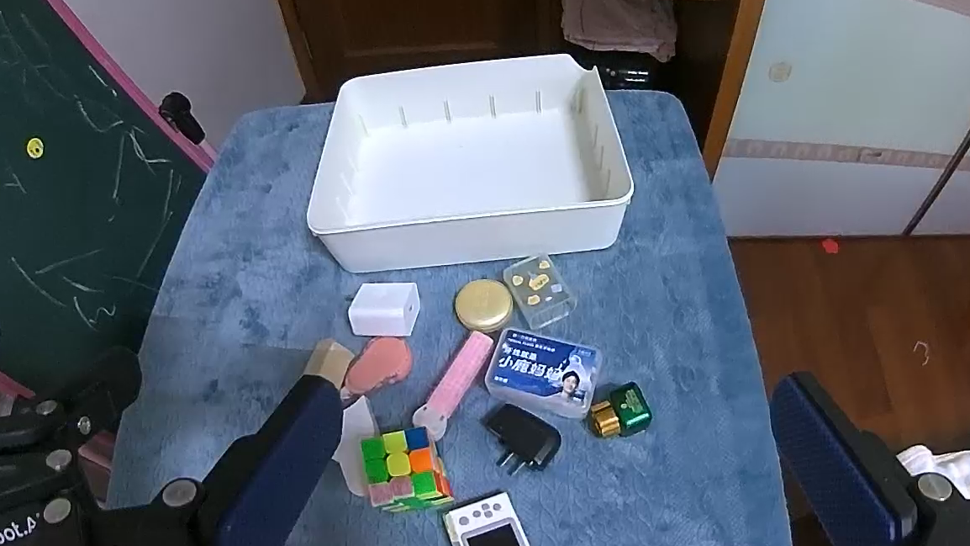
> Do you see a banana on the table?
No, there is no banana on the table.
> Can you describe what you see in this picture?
A table with a blue cover holds a white bin and an assortment of small items, including a puzzle cube, a gold tin and a black plug, with your gripper's jaws on either side.
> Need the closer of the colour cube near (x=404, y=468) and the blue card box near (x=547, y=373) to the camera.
colour cube
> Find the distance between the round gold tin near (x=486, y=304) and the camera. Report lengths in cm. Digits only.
47.5
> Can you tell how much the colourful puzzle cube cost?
No, I can't tell its price.
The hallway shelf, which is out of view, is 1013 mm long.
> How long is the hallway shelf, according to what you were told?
The hallway shelf is 1013 mm long.
